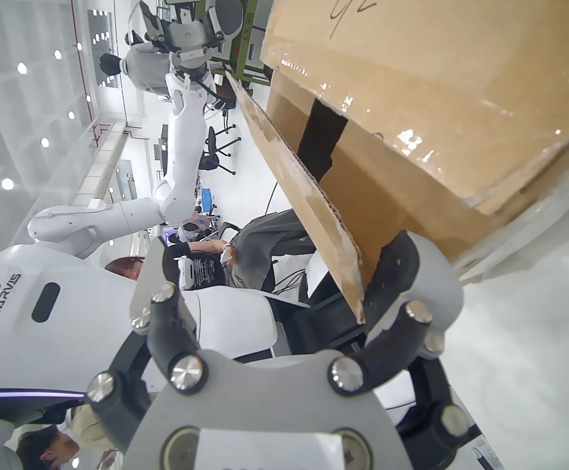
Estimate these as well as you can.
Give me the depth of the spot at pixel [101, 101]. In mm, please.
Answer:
approximately 4799 mm
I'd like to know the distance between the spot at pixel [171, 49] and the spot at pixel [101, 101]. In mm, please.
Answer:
approximately 6635 mm
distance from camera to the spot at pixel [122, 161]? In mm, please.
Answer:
approximately 5040 mm
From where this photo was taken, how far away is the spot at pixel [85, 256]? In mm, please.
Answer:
approximately 512 mm
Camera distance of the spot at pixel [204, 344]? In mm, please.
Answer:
approximately 431 mm
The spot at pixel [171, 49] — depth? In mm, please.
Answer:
approximately 315 mm
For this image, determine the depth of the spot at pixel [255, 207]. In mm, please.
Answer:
approximately 2557 mm
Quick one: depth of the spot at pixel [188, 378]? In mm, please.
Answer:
approximately 53 mm
